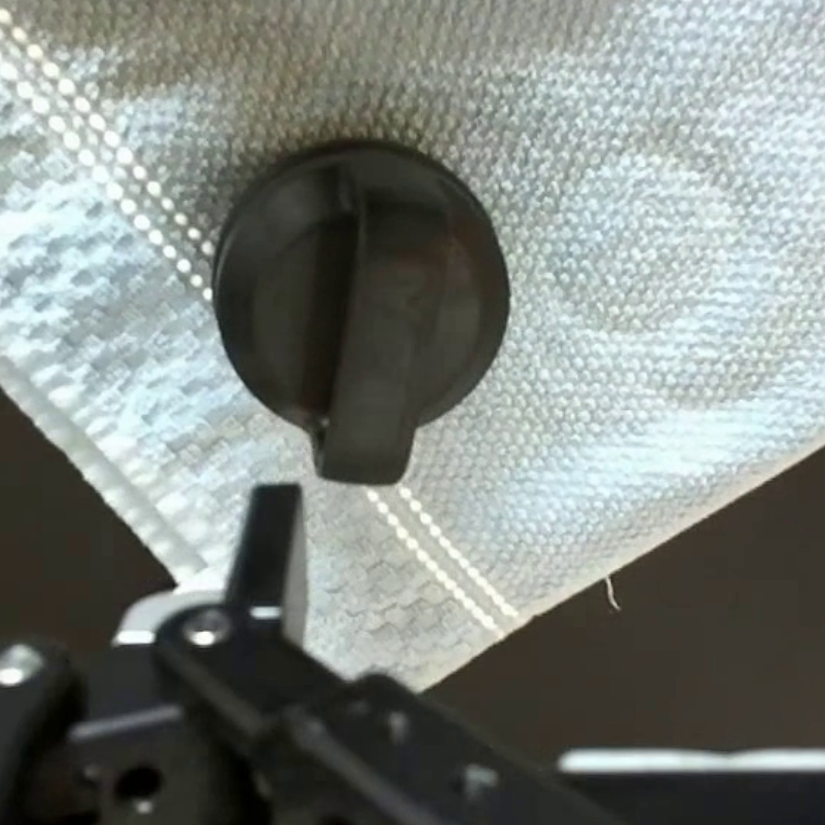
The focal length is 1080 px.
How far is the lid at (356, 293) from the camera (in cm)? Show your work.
True size ≈ 7.6 cm
Edge pixels: (266, 406), (453, 174)
Size in pixels = sqrt((453 - 266)^2 + (406 - 174)^2) = 298 px
Depth = focal length * true size / size in pixels = 1080 * 7.6 / 298 = 27.5 cm
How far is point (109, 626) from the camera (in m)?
0.370
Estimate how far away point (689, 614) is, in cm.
39.5
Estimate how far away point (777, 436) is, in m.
0.358
